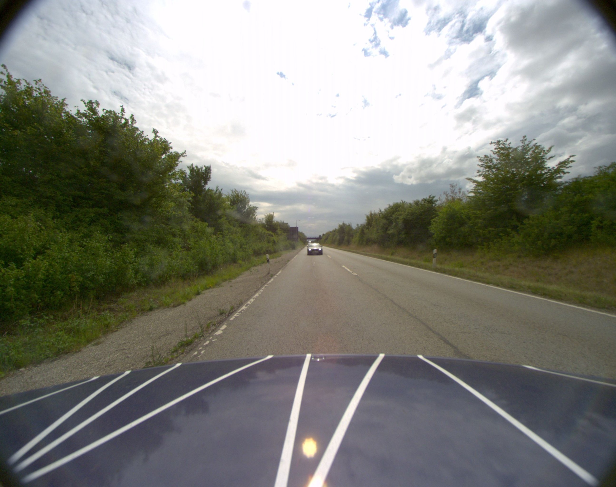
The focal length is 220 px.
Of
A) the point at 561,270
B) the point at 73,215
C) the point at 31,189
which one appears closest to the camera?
the point at 73,215

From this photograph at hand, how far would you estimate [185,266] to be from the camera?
9451 mm

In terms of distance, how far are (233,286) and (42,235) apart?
5798mm

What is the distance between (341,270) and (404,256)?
1064 cm

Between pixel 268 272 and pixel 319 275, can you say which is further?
pixel 268 272

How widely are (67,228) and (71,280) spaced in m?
2.93

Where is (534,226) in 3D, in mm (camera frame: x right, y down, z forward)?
(10736, -931, 10290)

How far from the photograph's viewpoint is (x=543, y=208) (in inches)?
438

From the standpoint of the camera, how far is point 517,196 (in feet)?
39.4

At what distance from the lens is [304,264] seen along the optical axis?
15846mm

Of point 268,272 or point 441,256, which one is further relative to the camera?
point 441,256

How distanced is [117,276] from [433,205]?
2404cm

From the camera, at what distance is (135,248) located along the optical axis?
805cm

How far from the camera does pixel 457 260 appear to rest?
45.4ft

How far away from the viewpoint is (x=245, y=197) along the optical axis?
95.0 feet

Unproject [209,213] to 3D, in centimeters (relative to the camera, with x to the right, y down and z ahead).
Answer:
(-808, -265, 1763)

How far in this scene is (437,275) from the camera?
9.47 meters

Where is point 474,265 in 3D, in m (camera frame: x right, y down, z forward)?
(9.38, 1.13, 12.24)

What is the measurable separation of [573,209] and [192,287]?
17104mm

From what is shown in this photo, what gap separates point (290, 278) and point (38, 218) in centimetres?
797

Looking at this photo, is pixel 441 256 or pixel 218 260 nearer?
pixel 218 260

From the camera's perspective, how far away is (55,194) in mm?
6735

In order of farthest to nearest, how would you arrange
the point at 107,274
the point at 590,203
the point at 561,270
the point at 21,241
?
1. the point at 590,203
2. the point at 561,270
3. the point at 107,274
4. the point at 21,241
